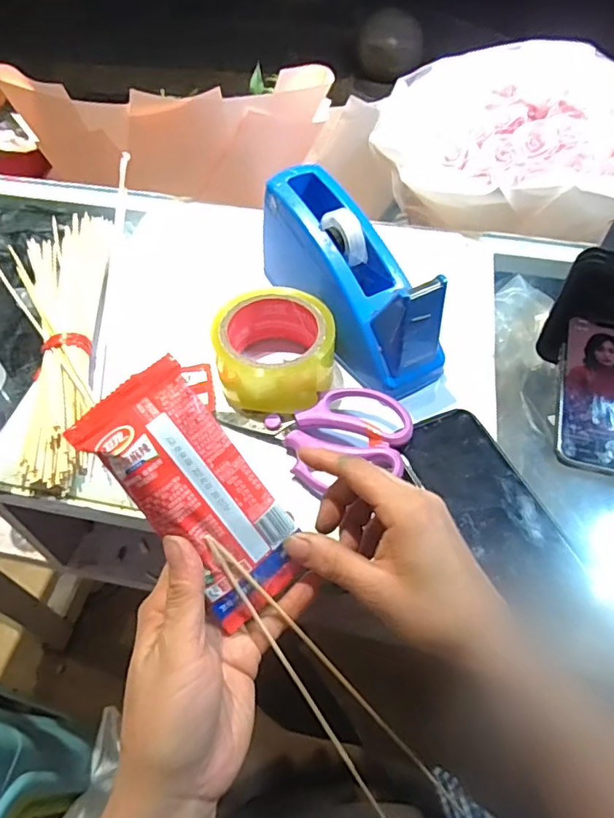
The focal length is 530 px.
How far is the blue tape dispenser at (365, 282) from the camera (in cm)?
46.6
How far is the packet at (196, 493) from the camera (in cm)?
27.2
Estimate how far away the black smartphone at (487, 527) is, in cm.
37.7
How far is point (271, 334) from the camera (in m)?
0.418
